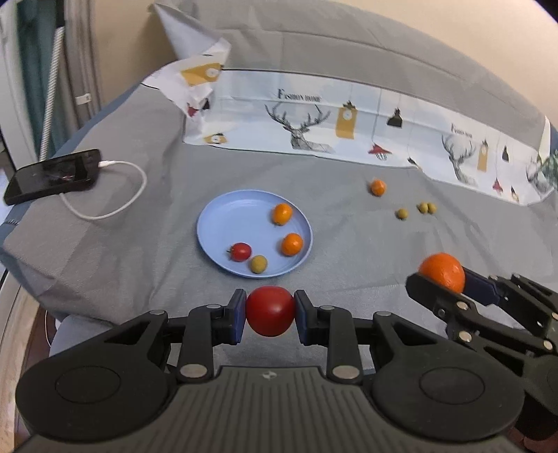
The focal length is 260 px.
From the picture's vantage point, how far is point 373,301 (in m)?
0.395

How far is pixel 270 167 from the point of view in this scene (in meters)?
0.601

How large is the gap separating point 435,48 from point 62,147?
1015mm

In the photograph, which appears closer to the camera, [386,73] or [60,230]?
[60,230]

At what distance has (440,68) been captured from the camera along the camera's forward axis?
23.01 inches

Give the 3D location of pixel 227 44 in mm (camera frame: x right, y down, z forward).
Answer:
(-118, -497, 544)

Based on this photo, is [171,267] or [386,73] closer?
[171,267]

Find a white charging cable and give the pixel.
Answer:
(110, 215)

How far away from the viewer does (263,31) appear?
55.3 cm

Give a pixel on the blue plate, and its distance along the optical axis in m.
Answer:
[223, 230], 0.448 m

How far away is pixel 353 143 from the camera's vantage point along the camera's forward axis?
731 millimetres

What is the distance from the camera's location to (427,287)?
0.142m

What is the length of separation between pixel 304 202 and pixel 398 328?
0.466 metres

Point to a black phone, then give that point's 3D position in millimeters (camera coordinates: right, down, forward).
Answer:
(52, 176), at (-293, -76, 247)

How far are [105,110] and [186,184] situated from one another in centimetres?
24.5

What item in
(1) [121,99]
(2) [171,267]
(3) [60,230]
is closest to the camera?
(3) [60,230]

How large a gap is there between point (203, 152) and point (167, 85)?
0.194 meters

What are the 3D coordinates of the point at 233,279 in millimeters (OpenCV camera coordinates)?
(-60, 71, 391)

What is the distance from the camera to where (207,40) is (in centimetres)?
53.9

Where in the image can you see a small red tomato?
(241, 252)

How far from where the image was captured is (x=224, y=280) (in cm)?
38.9

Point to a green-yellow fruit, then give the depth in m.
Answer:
(259,264), 0.397 m

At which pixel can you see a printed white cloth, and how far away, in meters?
[349, 122], 0.725 meters
